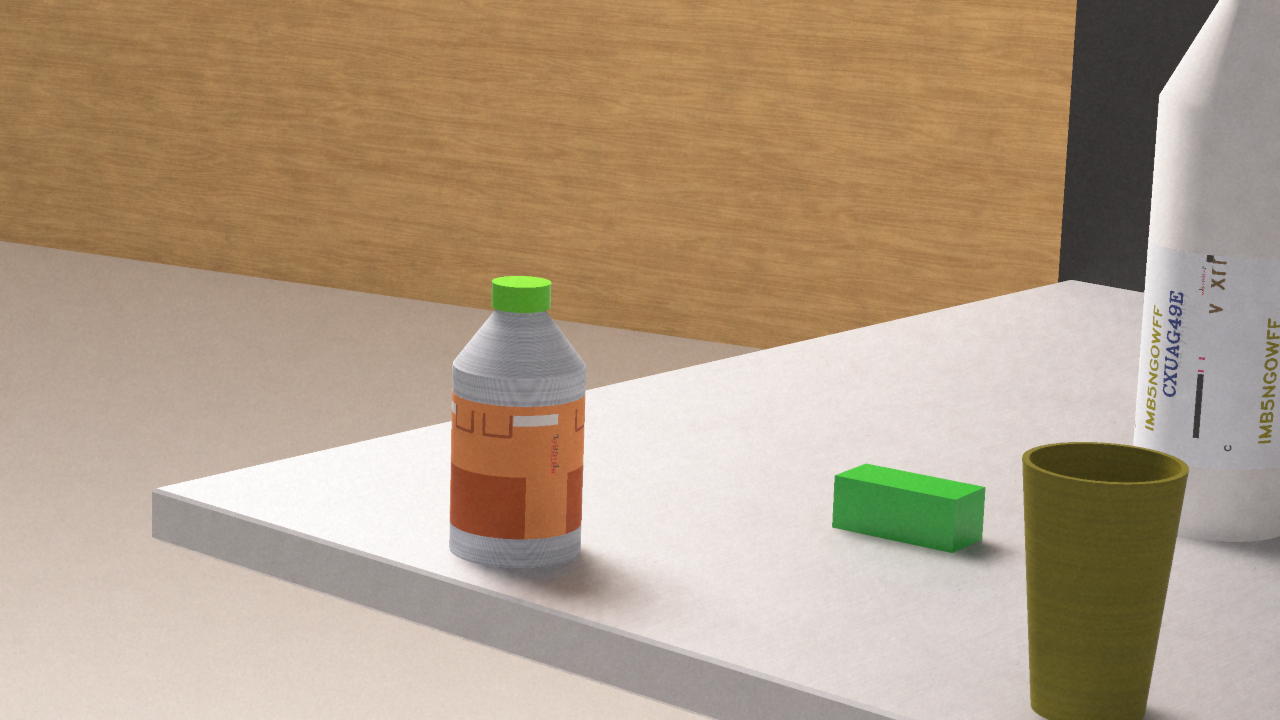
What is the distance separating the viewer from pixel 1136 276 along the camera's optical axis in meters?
2.211

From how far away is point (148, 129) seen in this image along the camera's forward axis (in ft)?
20.487

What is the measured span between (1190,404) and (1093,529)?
1.087ft

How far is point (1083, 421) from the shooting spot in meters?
1.790

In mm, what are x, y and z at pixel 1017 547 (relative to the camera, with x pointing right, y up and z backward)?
(199, -99, -1510)

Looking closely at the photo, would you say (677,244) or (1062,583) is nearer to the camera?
(1062,583)

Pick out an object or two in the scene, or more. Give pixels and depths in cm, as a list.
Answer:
- block [908,507]: 150.6 cm

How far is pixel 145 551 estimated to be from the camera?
13.671 feet

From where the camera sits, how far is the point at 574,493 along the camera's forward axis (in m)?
1.453

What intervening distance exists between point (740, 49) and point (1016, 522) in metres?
4.057

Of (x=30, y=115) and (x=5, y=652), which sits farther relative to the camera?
(x=30, y=115)

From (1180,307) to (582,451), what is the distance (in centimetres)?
33.1

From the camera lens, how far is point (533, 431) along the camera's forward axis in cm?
142.9

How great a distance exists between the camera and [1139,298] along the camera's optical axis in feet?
7.172

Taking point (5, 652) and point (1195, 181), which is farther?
point (5, 652)

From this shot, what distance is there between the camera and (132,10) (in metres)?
6.206

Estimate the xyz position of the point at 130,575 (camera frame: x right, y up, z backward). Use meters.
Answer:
(-0.722, -0.305, -4.051)

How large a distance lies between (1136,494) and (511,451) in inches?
13.91
